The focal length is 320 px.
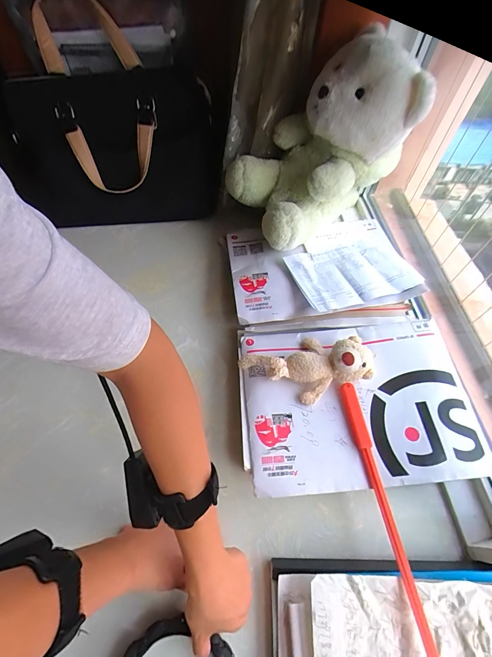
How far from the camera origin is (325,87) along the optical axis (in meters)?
0.480

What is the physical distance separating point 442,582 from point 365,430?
0.180m

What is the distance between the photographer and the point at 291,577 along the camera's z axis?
38.3cm

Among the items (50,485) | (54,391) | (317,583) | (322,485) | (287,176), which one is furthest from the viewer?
(287,176)

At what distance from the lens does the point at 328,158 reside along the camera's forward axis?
551mm

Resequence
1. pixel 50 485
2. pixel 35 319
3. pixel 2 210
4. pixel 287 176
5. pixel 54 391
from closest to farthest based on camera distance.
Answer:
pixel 2 210 → pixel 35 319 → pixel 50 485 → pixel 54 391 → pixel 287 176

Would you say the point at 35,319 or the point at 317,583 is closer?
the point at 35,319

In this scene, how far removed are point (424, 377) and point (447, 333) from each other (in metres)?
0.092

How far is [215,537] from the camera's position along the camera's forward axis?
0.305 m

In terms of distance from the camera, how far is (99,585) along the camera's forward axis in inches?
10.16

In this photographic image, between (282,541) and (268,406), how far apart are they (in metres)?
0.178

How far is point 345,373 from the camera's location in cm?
46.4

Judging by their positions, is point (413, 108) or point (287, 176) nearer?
point (413, 108)

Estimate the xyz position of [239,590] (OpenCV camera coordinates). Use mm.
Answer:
(-7, 277, 338)

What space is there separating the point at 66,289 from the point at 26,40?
2.212 feet

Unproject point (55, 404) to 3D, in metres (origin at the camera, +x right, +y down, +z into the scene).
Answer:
(-0.305, 0.121, 0.511)

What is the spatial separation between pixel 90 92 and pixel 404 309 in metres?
0.739

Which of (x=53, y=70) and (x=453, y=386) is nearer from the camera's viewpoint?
(x=453, y=386)

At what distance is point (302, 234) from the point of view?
60.8 cm

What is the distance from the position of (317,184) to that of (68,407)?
544 millimetres

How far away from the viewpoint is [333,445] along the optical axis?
0.445 metres

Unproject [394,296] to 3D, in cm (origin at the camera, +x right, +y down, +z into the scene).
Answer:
(24.9, -5.4, 53.7)

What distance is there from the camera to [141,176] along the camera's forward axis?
67.5cm
